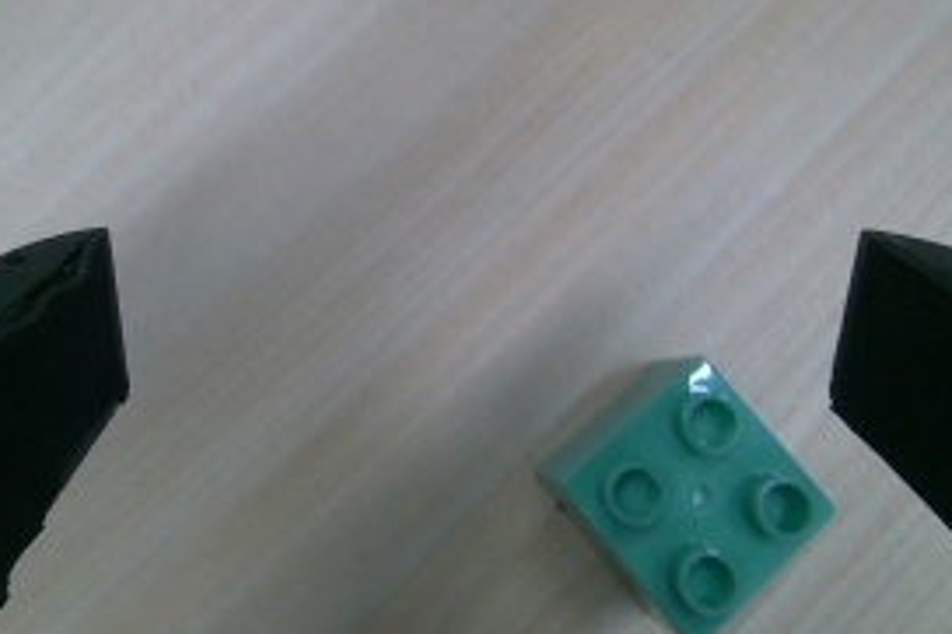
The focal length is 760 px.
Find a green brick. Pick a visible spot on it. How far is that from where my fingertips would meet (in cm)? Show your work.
Where the fingertips would meet: at (477, 271), depth ≈ 11.4 cm
Green brick: at (698, 509), depth ≈ 11.6 cm
Ahead = object depth - fingertip depth = 11.6 - 11.4 = 0.2 cm
Right of the fingertips ≈ 3.4 cm
Down from the fingertips ≈ 3.7 cm
Straight-line distance = √(ahead² + right² + down²) = √(0.2² + 3.4² + 3.7²) = 5.0 cm
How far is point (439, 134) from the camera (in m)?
0.15
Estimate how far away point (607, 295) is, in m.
0.14
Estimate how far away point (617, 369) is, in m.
0.14
